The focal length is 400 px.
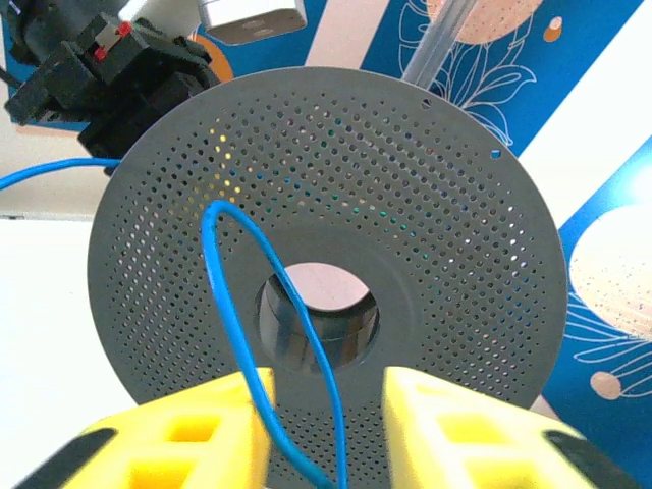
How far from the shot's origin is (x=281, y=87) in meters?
0.134

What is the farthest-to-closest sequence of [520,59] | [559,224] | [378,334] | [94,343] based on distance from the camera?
[520,59]
[559,224]
[94,343]
[378,334]

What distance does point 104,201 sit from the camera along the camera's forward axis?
155mm

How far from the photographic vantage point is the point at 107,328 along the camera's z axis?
6.83 inches

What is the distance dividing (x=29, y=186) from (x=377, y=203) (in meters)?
0.712

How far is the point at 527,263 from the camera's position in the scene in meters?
0.147

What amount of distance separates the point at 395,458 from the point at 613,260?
568mm

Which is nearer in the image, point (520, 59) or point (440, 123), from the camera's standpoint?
point (440, 123)

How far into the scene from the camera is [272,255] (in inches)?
6.04

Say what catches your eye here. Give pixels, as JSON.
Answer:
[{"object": "blue cable", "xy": [216, 266]}]

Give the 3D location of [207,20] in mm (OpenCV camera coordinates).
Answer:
(-50, -95, 169)

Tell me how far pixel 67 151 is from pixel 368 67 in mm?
533

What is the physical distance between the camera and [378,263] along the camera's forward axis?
0.154 metres

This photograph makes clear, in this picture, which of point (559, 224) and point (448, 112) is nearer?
point (448, 112)

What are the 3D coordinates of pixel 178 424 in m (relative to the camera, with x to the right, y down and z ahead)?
(-0.026, 0.033, 0.072)

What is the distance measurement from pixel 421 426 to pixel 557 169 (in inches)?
24.43

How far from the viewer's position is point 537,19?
60.1 cm

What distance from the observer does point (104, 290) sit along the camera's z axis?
16.8 cm
